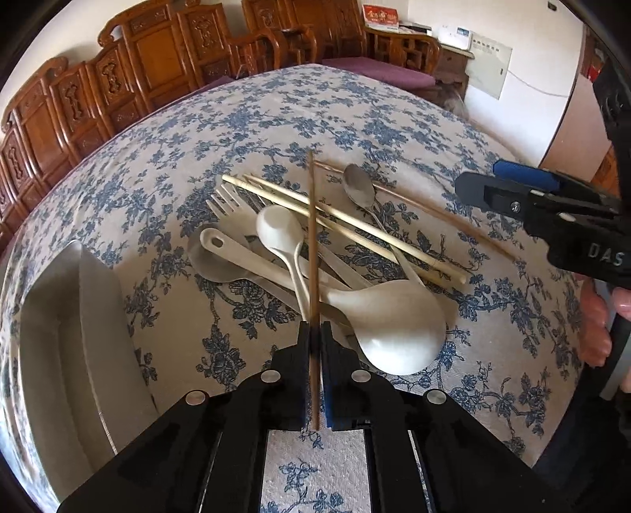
Query: Need depth of the surface at (386, 147) from the camera.
A: 10 inches B: 4 inches
Result: A: 10 inches
Query: the depth at the surface at (423, 181)?
A: 4 inches B: 5 inches C: 8 inches D: 2 inches
Result: C: 8 inches
Query: ok so the surface at (439, 259) and the surface at (354, 137), which one is further away from the camera in this shot
A: the surface at (439, 259) B: the surface at (354, 137)
Result: B: the surface at (354, 137)
Query: Find the depth of the surface at (493, 329).
A: 15 inches B: 9 inches C: 5 inches
Result: C: 5 inches
Query: Given 20 inches, is the surface at (318, 223) nearer the camera than that?
A: No B: Yes
Result: B: Yes
Query: camera to the surface at (190, 274) distance pls
A: 12 inches B: 7 inches
Result: B: 7 inches
